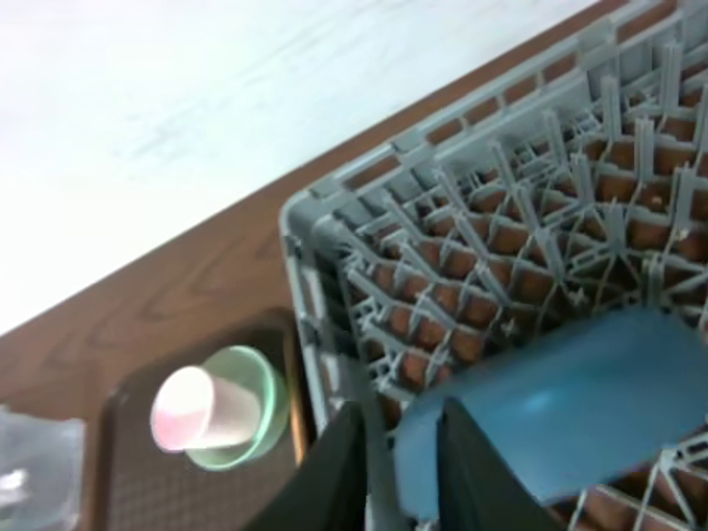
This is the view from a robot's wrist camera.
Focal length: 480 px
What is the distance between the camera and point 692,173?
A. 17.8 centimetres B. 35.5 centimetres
B
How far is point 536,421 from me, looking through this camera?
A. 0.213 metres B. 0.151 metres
A
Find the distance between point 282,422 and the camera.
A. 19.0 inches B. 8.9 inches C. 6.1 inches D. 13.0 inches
A
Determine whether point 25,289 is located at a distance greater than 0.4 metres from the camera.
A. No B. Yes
B
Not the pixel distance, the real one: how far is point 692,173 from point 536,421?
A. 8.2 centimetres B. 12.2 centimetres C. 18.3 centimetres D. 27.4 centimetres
D
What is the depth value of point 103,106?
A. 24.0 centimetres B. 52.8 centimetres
B
